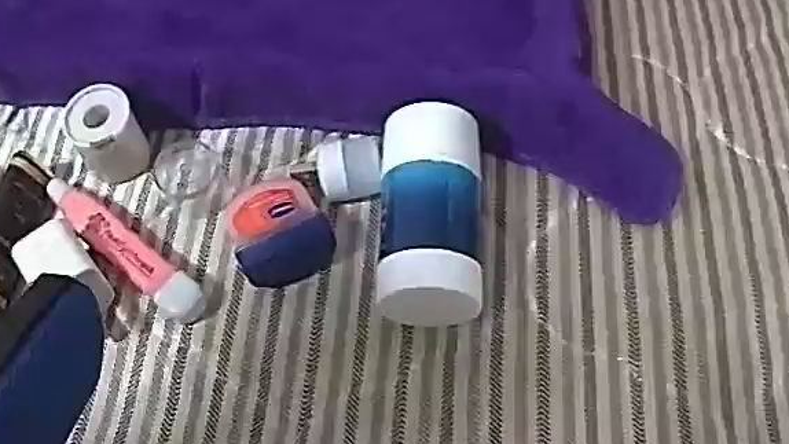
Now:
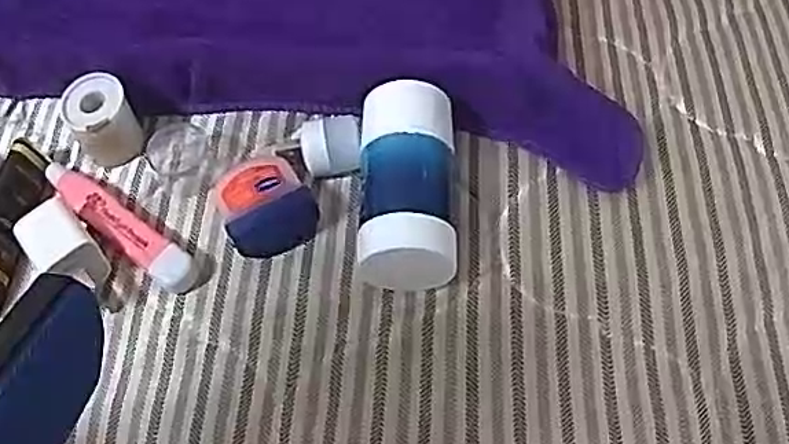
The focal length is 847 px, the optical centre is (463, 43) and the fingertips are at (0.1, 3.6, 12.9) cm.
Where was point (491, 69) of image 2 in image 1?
[521, 87]
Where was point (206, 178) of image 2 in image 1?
[217, 199]
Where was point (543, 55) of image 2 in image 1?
[576, 74]
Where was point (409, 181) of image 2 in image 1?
[433, 212]
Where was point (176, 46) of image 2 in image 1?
[187, 55]
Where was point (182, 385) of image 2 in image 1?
[188, 423]
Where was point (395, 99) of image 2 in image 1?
[418, 123]
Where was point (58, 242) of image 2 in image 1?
[59, 265]
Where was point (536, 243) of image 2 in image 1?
[566, 279]
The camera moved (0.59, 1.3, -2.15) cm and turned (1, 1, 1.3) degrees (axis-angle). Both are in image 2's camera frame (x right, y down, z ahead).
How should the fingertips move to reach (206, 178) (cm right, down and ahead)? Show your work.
In image 1: (217, 199)
Lens distortion: small
Without the rotation = (217, 199) rotated by (-1, -1, -1.3) degrees = (204, 221)
Parallax in y = 221 − 178 = 43 px
Pixels from centre = 221 − 43 = 178 px
Depth = (focal length × move down − pixels from centre × move ahead) ÷ parallax = (847 × 1.3 − 178 × (-2.15)) ÷ 43 = (1101.1 − (-382.7)) ÷ 43 = 1483.8 ÷ 43 = 34.5 cm
Right of the camera ≈ -10.9 cm
Down from the camera ≈ 5.7 cm
Offset = (right, down, depth) − fingertips = (-10.9, 5.7, 34.5) − (0.1, 3.6, 12.9) = (-11.0, 2.1, 21.6) cm
Would closing now pinch that exact spot? no
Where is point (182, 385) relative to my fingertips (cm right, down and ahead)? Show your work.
In image 1: (188, 423)
Lens distortion: too large to triangulate
Estimated depth ≈ 27.6 cm
Right of the camera ≈ -10.2 cm
Down from the camera ≈ 12.4 cm
Offset = (right, down, depth) − fingertips = (-10.2, 12.4, 27.6) − (0.1, 3.6, 12.9) = (-10.3, 8.8, 14.7) cm
Would closing now pinch that exact spot? no
